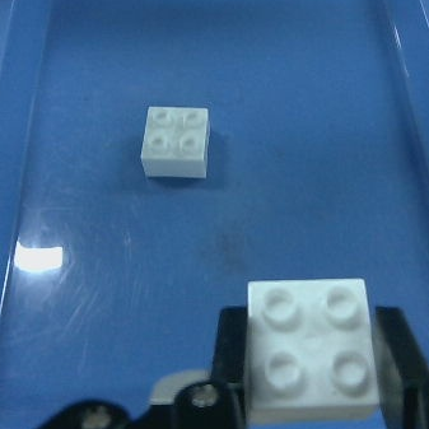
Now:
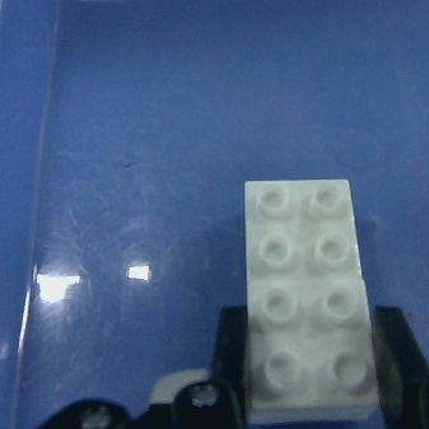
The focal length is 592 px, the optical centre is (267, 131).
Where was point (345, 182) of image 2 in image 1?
[205, 107]
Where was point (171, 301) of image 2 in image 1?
[105, 171]
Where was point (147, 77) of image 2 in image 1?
[103, 47]
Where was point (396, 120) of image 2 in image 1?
[255, 76]
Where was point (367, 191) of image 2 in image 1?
[228, 117]
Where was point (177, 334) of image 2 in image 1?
[107, 187]
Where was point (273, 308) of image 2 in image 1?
moved
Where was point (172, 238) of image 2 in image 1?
[109, 139]
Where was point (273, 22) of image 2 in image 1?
[187, 14]
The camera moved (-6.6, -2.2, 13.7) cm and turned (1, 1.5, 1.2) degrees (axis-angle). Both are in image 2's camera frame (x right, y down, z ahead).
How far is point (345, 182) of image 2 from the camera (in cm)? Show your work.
In image 1: (205, 107)
Lens distortion: small
Without the rotation = (205, 107) rotated by (-1, -1.5, -1.2) degrees = (189, 119)
Shift in x = 189 − 345 = -156 px
Pixels from centre = 189 − 267 = -78 px
Depth = (focal length × move right − pixels from centre × move ahead) / shift = (592 × (-6.6) − (-78) × 13.7) / (-156) = (-3907.2 − (-1068.6)) / (-156) = -2838.6 / (-156) = 18.2 cm
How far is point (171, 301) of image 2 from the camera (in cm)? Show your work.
In image 1: (105, 171)
Lens distortion: small
Without the rotation = (105, 171) rotated by (-1, -1.5, -1.2) degrees = (89, 185)
Shift in y = 185 − 301 = -116 px
Pixels from centre = 185 − 131 = 54 px
Depth = (focal length × move down − pixels from centre × move ahead) / shift = (592 × (-2.2) − 54 × 13.7) / (-116) = (-1302.4 − 739.8) / (-116) = -2042.2 / (-116) = 17.6 cm
